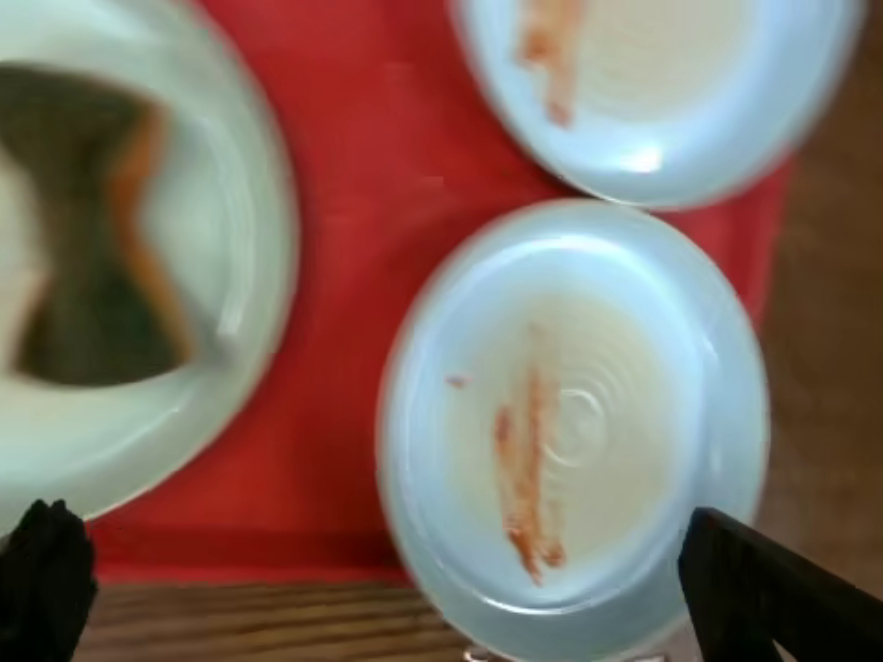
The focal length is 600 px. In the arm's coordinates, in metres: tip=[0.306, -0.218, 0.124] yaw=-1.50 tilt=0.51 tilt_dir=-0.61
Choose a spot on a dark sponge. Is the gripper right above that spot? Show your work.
Dark sponge: pixel (74, 228)
Going straight down, the gripper lands at: (264, 399)
Offset right in the picture ≈ -0.056 m
Offset up in the picture ≈ 0.056 m
Picture right, in the arm's axes = (cos(yaw), sin(yaw)) = (cos(-1.50), sin(-1.50)) = (0.071, -0.997)
Picture up, in the arm's axes = (-sin(yaw), cos(yaw)) = (0.997, 0.071)
Move = offset right × picture right + offset up × picture up = -0.056 × (0.071, -0.997) + 0.056 × (0.997, 0.071) = (0.052, 0.060) m
Target = tip + move = (0.306, -0.218) + (0.052, 0.060) = (0.358, -0.158) m
Distance to move = √(0.052² + 0.060²) = 0.079 m
Lined up (within 0.02 m)? 0.079 ≥ 0.02, so no
